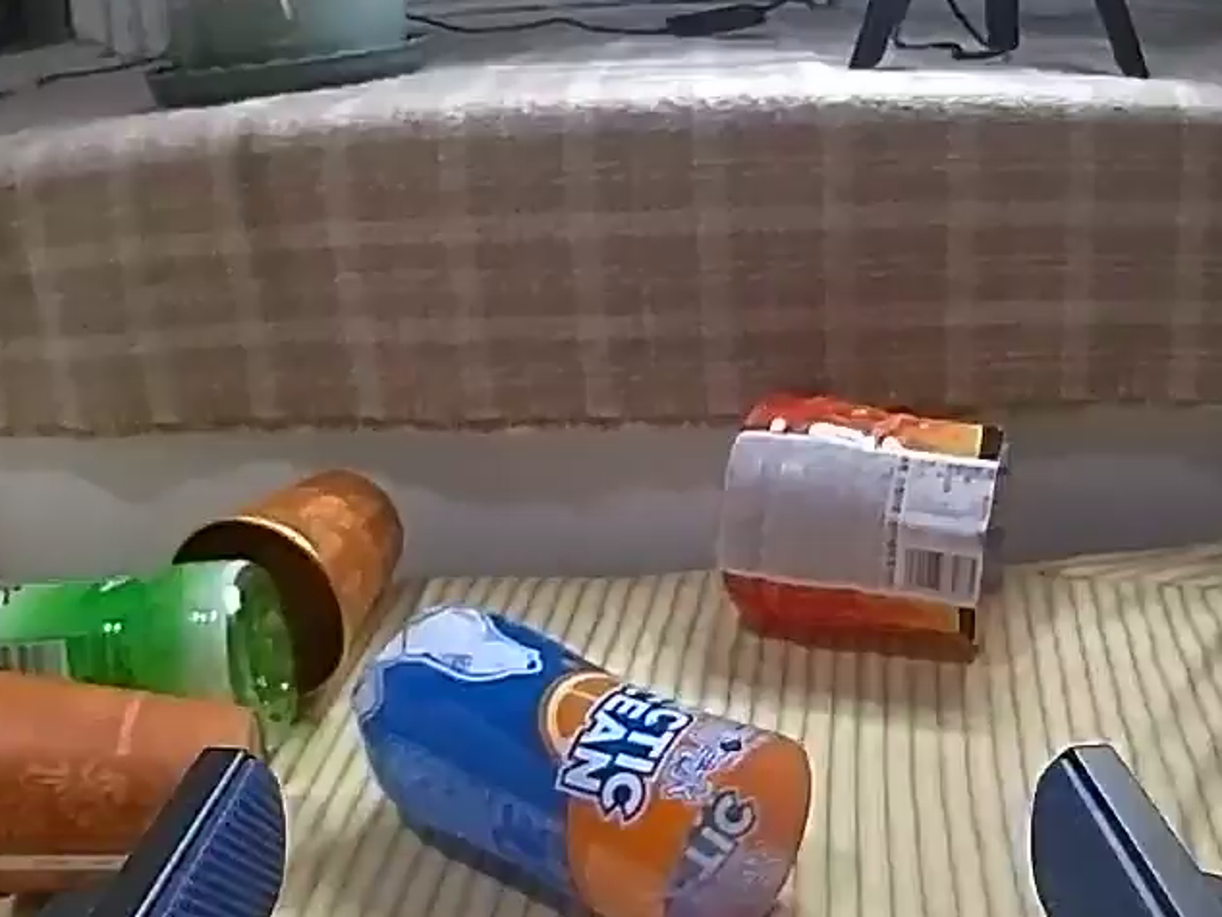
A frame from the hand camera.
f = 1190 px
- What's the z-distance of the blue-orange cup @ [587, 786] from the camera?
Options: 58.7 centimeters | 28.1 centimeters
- 28.1 centimeters
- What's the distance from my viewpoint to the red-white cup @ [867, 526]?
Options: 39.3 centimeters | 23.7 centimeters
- 39.3 centimeters
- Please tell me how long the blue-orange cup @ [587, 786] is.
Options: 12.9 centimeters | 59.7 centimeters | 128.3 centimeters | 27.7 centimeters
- 12.9 centimeters
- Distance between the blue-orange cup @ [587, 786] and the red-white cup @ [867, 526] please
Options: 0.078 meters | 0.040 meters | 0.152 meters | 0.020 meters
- 0.152 meters
